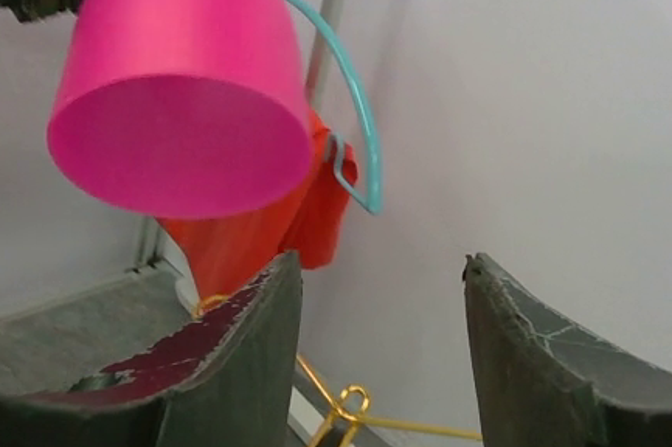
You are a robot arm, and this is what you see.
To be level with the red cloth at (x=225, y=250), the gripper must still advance 0.24 m.
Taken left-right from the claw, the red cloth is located 0.15 m left.
